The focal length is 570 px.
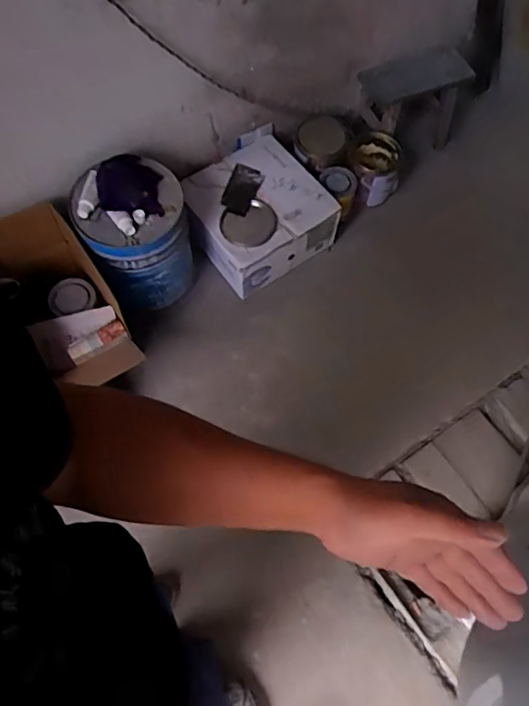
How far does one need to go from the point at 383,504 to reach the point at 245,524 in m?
0.102

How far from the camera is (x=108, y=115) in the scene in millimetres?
1268

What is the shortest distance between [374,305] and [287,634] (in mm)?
941

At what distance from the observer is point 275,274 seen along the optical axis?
1550mm

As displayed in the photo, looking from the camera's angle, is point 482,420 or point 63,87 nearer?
point 63,87

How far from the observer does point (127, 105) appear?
1.259 metres

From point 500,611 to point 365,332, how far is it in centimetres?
128.7

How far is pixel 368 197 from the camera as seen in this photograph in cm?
162.5

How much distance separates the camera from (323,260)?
1.654 m

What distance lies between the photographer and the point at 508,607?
404mm

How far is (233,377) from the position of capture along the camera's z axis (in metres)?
1.541

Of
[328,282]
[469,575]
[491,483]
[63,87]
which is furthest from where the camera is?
[328,282]

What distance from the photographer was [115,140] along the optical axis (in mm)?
1316

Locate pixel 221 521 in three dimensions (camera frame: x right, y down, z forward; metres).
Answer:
(-0.032, 0.123, 0.415)

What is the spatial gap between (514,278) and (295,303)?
27.90 inches

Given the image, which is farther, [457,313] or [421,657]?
[457,313]

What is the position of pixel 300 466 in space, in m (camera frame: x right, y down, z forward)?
(0.026, 0.082, 0.410)

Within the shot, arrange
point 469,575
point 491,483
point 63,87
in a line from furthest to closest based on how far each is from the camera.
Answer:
point 491,483 → point 63,87 → point 469,575

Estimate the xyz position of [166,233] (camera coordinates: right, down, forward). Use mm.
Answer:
(-216, -264, 1245)

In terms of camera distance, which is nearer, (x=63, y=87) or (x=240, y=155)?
(x=63, y=87)

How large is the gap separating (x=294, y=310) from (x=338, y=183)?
36.7cm

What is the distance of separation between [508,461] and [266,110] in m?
1.096

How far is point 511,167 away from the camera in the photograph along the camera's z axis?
163.9cm
